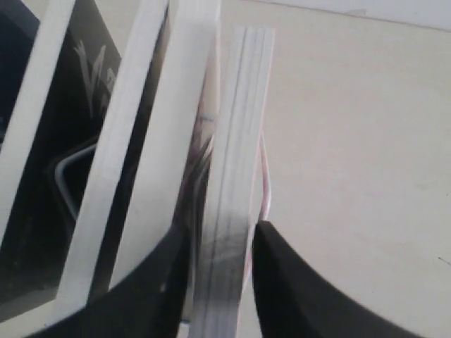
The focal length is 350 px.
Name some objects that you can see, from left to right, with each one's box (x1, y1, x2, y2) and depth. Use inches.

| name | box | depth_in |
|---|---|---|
| white plastic strip | [0, 0, 75, 246] | 5.7 |
| white plastic strip | [54, 0, 168, 319] | 4.8 |
| white plastic strip | [110, 0, 221, 287] | 5.1 |
| white plastic strip | [189, 27, 274, 338] | 4.1 |

